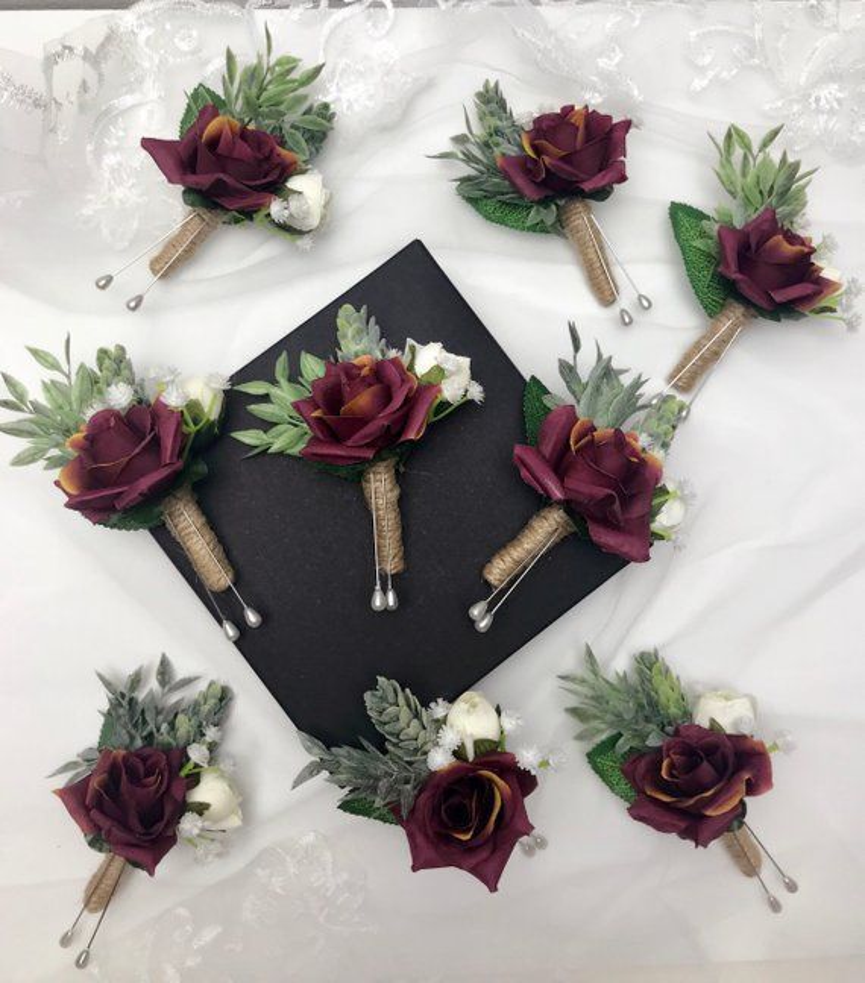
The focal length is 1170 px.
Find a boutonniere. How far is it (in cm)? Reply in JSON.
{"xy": [150, 783], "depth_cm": 47.0}
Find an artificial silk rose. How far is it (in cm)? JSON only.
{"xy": [225, 161], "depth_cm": 50.6}
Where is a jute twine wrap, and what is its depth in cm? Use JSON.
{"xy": [386, 513], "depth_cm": 49.2}
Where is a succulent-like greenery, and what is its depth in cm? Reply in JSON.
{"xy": [152, 716], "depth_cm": 49.8}
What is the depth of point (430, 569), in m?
0.51
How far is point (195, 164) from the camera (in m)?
0.51
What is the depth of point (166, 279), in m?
0.54
